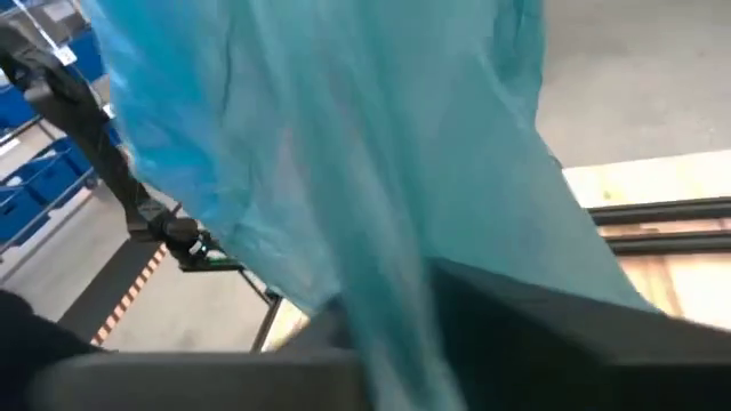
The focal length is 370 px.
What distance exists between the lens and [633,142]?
1.676m

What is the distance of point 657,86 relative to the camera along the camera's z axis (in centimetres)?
189.6

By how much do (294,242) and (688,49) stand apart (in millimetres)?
2788

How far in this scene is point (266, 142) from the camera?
99mm

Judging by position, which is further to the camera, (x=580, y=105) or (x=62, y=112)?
(x=580, y=105)

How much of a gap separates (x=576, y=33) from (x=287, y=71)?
3136 mm

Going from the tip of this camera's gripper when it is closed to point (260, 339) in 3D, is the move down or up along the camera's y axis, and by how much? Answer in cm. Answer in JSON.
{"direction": "down", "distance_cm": 19.1}

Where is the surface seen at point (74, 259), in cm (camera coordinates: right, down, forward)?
(-204.0, 36.5, 255.0)

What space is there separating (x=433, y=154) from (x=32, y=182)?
135.29 inches

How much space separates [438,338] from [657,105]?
7.463 feet

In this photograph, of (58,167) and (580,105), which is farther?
(58,167)

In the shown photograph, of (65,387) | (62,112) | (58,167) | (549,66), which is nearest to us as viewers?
(65,387)

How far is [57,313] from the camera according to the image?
216.2 cm

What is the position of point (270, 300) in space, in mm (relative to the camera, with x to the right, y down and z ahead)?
(-168, 162, 640)

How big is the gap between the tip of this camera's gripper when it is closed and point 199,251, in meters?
0.742

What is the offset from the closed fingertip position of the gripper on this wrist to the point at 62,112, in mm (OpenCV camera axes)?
(-449, -155, 416)

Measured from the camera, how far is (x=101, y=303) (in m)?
2.070

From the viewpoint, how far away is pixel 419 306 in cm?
9.0

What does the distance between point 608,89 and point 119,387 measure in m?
2.477

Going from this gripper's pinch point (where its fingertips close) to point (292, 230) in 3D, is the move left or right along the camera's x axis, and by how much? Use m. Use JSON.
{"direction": "left", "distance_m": 0.031}

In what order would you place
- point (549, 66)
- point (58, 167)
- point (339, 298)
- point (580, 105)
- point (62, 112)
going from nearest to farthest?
point (339, 298)
point (62, 112)
point (580, 105)
point (549, 66)
point (58, 167)

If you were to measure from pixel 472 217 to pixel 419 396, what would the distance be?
0.049 m

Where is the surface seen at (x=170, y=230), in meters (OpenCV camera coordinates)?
(-0.368, 0.042, 0.688)

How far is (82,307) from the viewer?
2088 mm

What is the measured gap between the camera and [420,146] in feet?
0.330

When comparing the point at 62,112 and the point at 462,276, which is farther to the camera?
the point at 62,112

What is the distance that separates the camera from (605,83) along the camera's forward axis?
205.5 centimetres
